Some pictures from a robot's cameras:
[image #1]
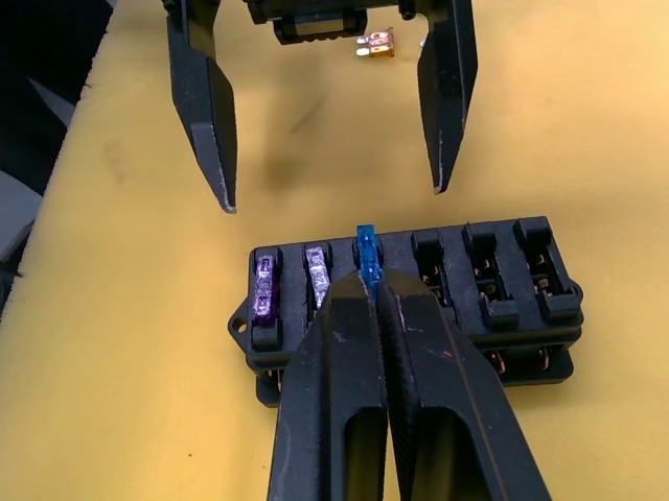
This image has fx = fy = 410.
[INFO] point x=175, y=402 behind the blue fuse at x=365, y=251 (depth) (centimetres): 2.1
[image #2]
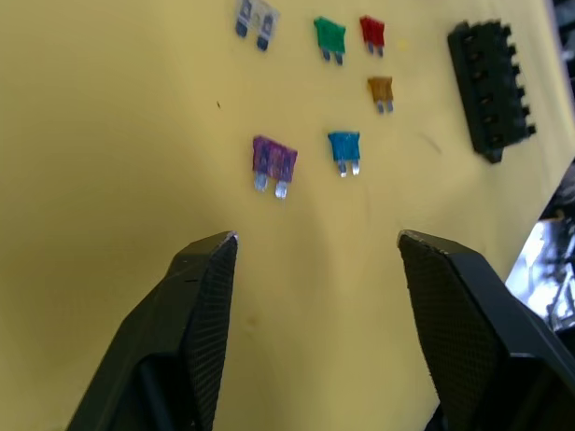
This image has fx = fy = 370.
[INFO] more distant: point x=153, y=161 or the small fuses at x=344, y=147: small fuses at x=344, y=147
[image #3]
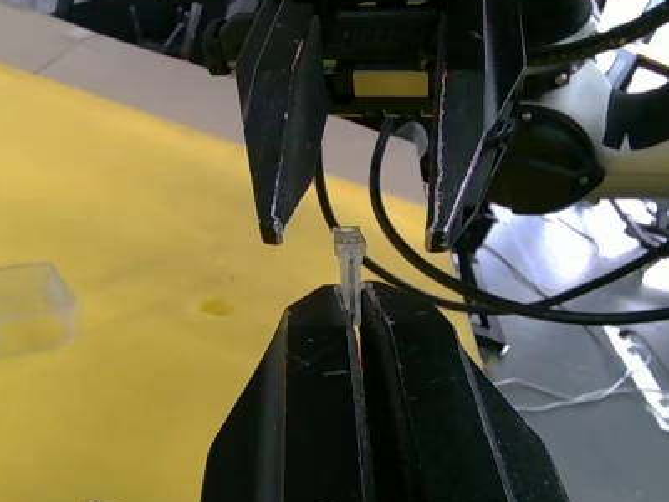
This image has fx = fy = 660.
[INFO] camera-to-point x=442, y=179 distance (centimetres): 11.3
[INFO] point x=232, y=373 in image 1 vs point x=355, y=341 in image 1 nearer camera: point x=355, y=341 in image 1
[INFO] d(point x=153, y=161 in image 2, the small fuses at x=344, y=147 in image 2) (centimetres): 8.7
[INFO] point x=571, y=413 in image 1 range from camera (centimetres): 11.7
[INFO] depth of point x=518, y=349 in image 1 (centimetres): 11.0
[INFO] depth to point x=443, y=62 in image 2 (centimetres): 27.0
